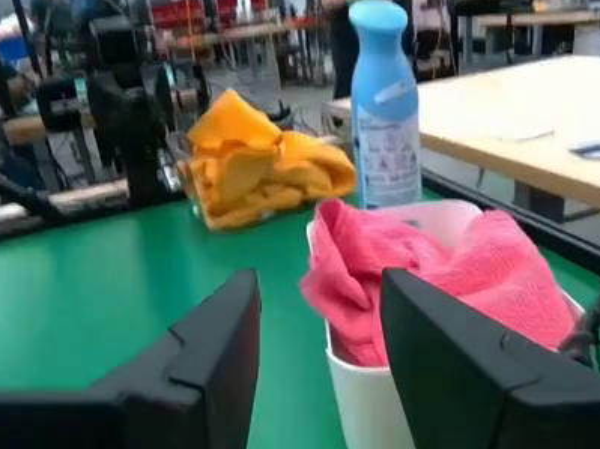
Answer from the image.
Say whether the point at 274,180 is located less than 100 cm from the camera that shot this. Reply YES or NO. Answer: YES
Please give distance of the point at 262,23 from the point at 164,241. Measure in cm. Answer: They're about 407.3 cm apart.
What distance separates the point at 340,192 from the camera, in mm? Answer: The point at 340,192 sits about 673 mm away.
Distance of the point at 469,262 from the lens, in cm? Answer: Close to 29.1 cm.
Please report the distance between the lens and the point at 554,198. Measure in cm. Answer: The point at 554,198 sits about 62.9 cm away.
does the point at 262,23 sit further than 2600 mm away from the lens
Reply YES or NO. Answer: YES
